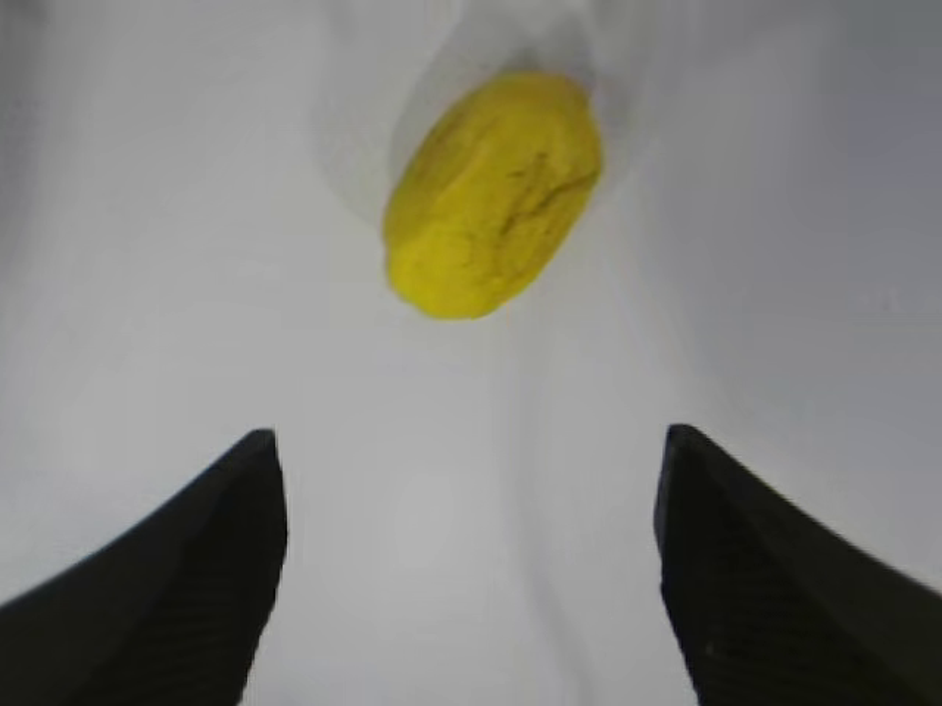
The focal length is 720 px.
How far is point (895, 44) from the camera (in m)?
0.22
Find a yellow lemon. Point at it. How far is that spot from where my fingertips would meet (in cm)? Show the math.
Where the fingertips would meet: at (467, 477), depth: about 12.1 cm
Yellow lemon: at (492, 191), depth: about 18.7 cm
Ahead = object depth - fingertip depth = 18.7 - 12.1 = 6.6 cm
Right of the fingertips: about 0.6 cm
Down from the fingertips: about -6.0 cm
Straight-line distance = sqrt(ahead^2 + right^2 + down^2) = sqrt(6.6^2 + 0.6^2 + (-6.0)^2) = 8.9 cm
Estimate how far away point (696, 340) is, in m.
0.25
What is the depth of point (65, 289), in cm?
27.1
